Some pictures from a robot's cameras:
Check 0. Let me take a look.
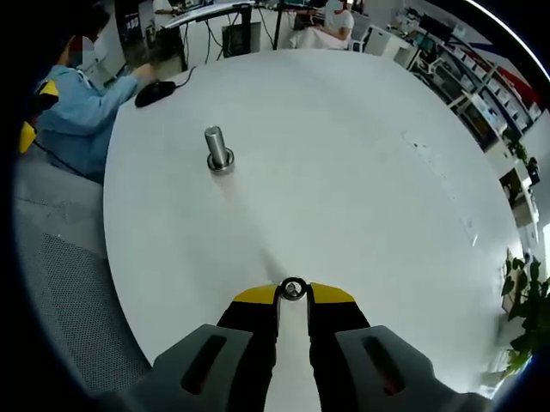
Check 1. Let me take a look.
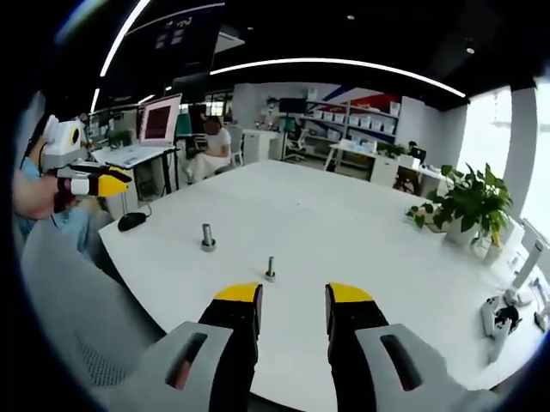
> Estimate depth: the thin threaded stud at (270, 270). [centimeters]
around 33.9 centimetres
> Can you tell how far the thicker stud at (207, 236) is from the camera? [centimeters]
around 38.8 centimetres
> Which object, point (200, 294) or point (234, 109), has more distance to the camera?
point (234, 109)
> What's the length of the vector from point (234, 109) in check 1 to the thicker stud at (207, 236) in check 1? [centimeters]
around 677.9 centimetres
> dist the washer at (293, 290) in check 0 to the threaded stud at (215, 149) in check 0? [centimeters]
around 16.4 centimetres
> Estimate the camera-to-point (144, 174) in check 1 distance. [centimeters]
around 183.4 centimetres
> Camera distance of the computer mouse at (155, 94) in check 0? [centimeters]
around 27.3 centimetres
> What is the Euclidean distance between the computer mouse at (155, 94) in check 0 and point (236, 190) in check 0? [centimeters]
around 33.7 centimetres
